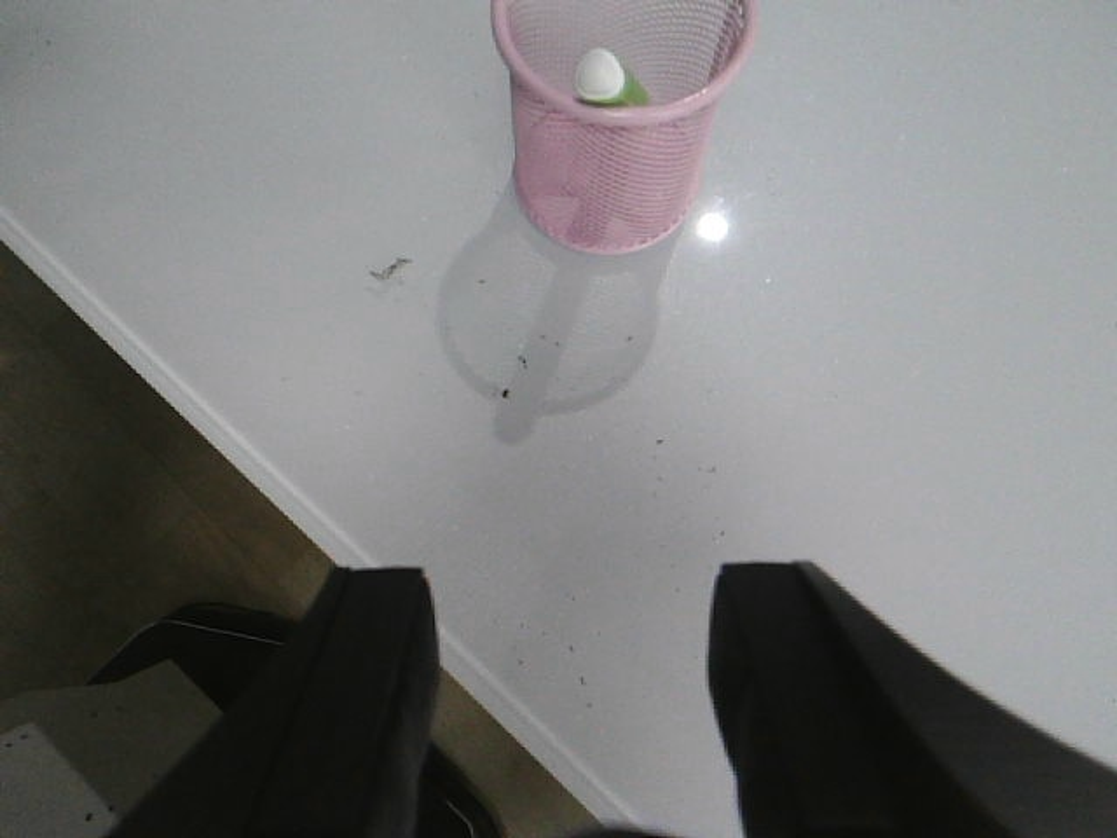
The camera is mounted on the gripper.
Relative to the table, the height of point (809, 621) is 229 mm.
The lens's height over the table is 331 mm.
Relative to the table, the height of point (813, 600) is 226 mm.
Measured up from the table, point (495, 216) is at 0 mm.
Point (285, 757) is 245 mm above the table.
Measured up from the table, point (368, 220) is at 0 mm.
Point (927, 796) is 252 mm above the table.
